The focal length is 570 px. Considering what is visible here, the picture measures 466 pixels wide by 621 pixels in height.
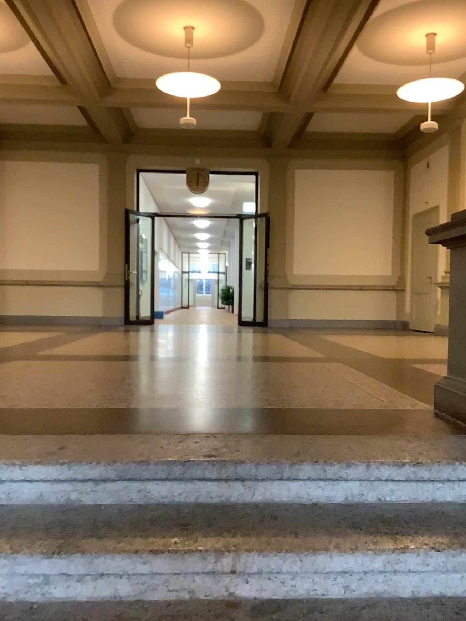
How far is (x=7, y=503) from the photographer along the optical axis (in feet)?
6.12

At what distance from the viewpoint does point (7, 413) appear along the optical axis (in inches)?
102

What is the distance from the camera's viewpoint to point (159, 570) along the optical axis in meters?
1.60

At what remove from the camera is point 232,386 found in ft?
10.9

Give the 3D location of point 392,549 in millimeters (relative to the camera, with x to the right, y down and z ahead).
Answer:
(456, 683, 1640)

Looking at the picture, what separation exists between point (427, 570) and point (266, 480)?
0.56 meters

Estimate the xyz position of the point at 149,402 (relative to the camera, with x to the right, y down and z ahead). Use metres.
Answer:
(-0.42, 0.46, 2.87)

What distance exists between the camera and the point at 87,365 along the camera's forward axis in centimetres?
403

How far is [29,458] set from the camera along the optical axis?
1925 mm

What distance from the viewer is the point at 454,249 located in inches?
101

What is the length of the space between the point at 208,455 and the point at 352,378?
6.12 ft

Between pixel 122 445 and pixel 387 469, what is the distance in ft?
3.08

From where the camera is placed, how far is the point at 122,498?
1902 mm

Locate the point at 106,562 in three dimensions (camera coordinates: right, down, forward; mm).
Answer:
(-351, 701, 1584)

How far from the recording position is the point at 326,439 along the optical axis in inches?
85.9

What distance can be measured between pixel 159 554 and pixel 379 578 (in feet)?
2.07

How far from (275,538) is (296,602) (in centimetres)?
17

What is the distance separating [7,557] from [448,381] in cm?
196
